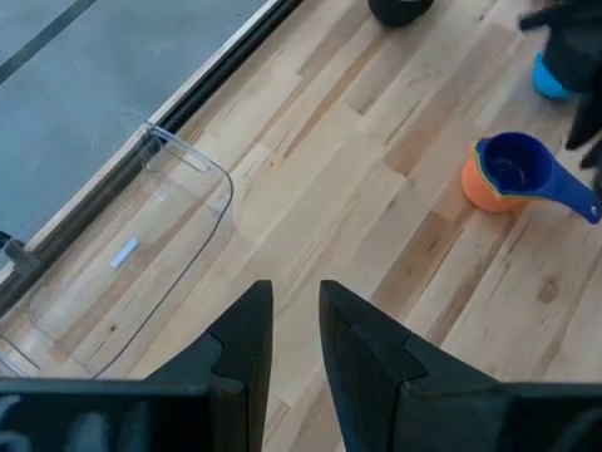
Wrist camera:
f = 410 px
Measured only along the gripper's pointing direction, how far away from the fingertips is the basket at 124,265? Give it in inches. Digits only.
13.2
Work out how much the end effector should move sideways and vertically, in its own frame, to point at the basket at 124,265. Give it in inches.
left 6.9 / down 5.8
